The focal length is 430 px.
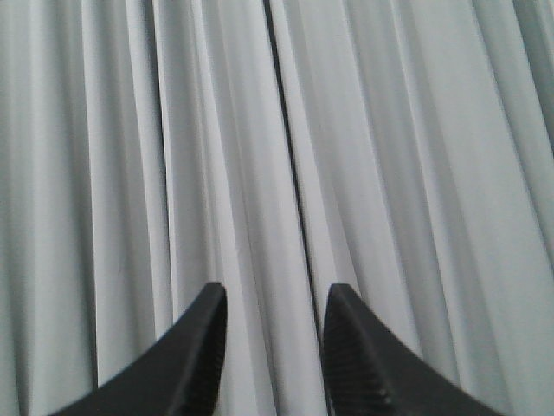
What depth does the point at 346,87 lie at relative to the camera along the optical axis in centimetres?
83.2

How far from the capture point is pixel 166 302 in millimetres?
714

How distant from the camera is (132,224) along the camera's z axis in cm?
76.0

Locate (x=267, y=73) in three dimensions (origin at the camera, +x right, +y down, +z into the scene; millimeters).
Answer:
(-18, -221, 807)

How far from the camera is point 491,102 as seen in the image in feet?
2.717

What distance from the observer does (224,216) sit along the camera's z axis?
2.490 ft

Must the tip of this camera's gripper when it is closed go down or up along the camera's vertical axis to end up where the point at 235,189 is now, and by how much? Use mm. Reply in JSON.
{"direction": "up", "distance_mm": 35}

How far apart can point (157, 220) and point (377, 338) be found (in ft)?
2.269

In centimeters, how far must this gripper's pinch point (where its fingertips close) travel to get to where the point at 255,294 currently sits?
64.1

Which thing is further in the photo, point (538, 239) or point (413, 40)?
point (413, 40)

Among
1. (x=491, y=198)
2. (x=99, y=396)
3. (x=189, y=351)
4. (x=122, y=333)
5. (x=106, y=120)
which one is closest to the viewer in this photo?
(x=99, y=396)

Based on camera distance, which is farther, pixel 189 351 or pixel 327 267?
pixel 327 267

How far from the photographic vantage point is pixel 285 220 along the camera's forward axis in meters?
0.782

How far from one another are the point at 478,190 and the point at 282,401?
0.536 metres

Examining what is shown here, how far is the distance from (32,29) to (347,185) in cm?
65.0

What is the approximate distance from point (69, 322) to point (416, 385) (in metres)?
0.745

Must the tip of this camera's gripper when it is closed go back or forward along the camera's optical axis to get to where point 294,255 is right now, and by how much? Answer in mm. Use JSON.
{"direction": "forward", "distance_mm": 649}

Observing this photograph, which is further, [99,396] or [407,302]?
[407,302]

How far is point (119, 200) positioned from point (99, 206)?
0.033m

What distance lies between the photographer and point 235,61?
84.4 cm

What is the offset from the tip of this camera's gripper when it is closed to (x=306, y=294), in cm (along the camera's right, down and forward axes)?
(5.2, 14.7, 62.8)

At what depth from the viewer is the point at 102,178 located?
2.443 feet

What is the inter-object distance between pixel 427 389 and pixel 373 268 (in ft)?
2.477

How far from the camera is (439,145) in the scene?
84.3 cm

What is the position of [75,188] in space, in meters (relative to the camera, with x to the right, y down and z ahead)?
(-0.363, -0.004, 0.773)

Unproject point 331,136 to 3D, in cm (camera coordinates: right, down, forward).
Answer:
(10.6, -10.6, 83.4)

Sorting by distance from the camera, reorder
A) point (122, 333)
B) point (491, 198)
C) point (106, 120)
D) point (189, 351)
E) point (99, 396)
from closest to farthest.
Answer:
point (99, 396) < point (189, 351) < point (122, 333) < point (106, 120) < point (491, 198)
